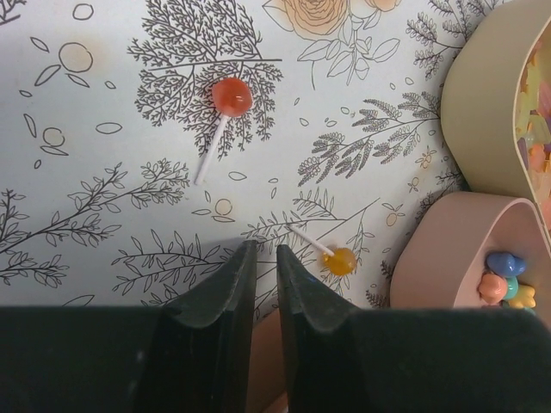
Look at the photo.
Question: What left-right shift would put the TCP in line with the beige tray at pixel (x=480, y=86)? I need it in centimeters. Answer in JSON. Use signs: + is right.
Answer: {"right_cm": 10.8}

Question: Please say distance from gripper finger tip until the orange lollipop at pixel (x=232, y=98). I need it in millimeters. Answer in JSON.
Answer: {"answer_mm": 65}

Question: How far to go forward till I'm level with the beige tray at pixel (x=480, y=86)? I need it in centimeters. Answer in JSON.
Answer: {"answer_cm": 7.5}

